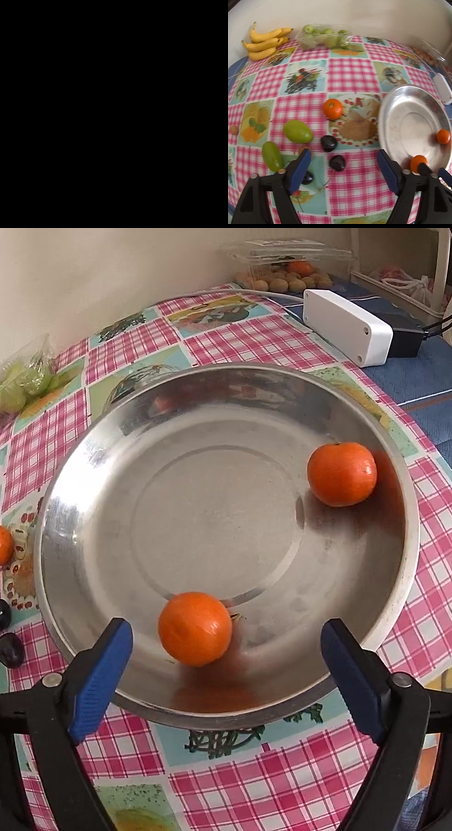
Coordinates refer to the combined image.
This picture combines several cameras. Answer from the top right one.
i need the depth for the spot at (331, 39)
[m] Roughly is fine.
0.27 m.
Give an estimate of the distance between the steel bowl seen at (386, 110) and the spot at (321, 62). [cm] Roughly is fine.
21 cm.
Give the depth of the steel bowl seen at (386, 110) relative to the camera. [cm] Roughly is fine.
18 cm.
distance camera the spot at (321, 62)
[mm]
268 mm.
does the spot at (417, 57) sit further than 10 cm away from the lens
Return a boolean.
True
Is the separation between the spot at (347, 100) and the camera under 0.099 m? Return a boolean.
False
